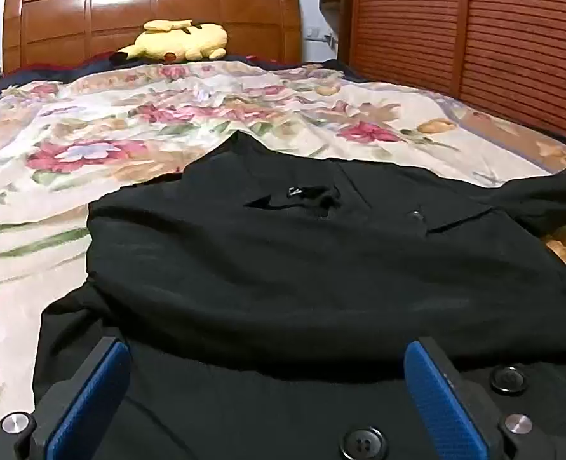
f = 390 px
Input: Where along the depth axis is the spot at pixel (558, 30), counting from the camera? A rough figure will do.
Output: 62 cm
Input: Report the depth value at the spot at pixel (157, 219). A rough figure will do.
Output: 28 cm
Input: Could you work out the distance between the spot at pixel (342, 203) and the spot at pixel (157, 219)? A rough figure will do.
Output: 19 cm
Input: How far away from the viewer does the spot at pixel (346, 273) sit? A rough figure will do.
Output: 25 cm
